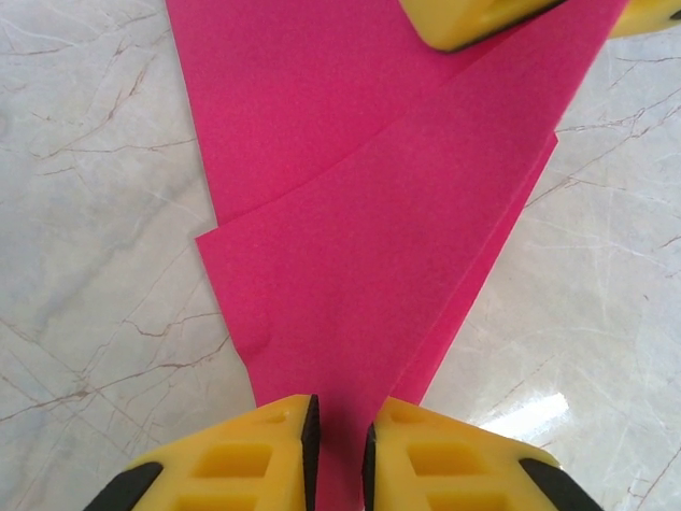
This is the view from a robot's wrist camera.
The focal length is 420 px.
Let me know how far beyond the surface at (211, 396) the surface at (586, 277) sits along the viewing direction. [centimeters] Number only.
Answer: 2
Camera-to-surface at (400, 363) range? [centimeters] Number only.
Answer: 9
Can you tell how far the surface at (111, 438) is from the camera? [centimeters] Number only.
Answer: 10
